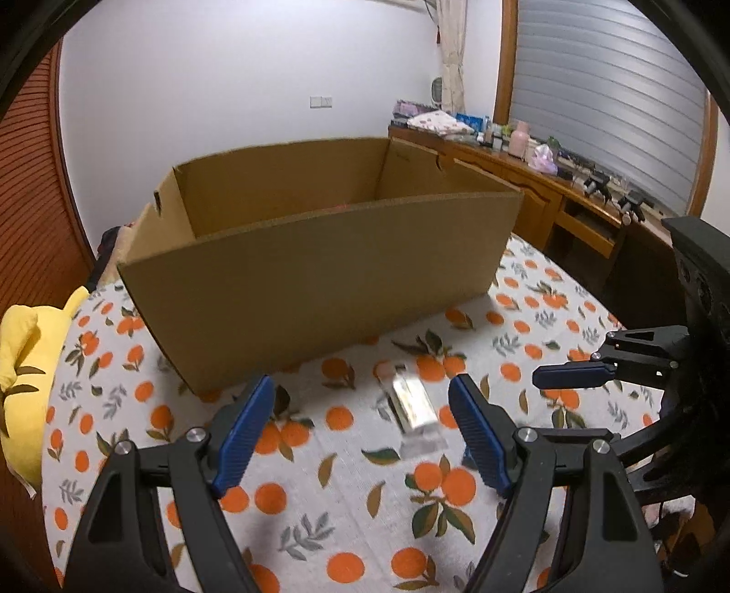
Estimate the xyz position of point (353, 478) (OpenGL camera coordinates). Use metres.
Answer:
(-0.006, -0.107, -0.148)

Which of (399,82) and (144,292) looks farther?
(399,82)

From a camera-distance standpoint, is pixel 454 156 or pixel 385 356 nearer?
pixel 385 356

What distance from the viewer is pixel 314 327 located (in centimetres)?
18.9

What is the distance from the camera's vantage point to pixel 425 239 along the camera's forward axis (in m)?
0.18

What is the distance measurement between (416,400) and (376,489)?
0.07m

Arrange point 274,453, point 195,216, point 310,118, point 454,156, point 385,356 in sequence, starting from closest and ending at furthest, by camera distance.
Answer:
point 274,453
point 385,356
point 195,216
point 454,156
point 310,118

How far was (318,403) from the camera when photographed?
0.19 metres

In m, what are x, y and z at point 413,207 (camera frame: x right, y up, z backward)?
(0.030, 0.057, -0.159)

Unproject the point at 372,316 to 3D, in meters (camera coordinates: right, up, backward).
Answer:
(0.007, -0.010, -0.215)

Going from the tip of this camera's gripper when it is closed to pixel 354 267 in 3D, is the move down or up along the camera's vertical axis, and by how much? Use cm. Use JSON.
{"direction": "up", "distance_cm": 5.7}

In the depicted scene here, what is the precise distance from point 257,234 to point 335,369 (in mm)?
124

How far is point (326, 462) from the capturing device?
155 mm

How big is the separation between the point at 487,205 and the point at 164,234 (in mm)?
256

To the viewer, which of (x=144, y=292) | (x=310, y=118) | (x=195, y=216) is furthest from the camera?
(x=310, y=118)

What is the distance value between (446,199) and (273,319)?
134 mm

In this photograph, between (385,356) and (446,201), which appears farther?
(385,356)

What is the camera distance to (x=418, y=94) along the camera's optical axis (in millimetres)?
1858

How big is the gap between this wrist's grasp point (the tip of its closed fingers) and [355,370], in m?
0.08

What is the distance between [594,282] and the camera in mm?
1127

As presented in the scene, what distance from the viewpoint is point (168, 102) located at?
1.10 meters

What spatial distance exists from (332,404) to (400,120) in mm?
2235

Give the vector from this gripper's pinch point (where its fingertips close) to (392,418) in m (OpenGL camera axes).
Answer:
(0.020, -0.045, -0.051)

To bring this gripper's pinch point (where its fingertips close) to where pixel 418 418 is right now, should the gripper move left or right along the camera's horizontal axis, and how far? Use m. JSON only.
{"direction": "right", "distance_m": 0.036}

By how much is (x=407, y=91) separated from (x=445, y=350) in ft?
7.89

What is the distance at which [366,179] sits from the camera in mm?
382

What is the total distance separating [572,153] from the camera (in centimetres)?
114.6
